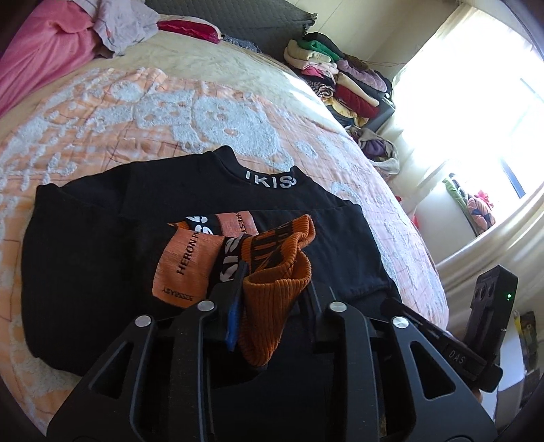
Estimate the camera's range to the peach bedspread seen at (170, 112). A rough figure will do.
30 centimetres.

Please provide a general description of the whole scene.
A bed with a patterned peach and white cover has a black long-sleeved garment spread out on it, with a crumpled orange, black and white patterned cloth on top at the gripper. A pile of folded fabrics in various colours sits at the far side of the bed, and pink cloth lies at the upper left. Pale curtains and bright light are visible on the right.

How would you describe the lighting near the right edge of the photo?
Very bright and overexposed.

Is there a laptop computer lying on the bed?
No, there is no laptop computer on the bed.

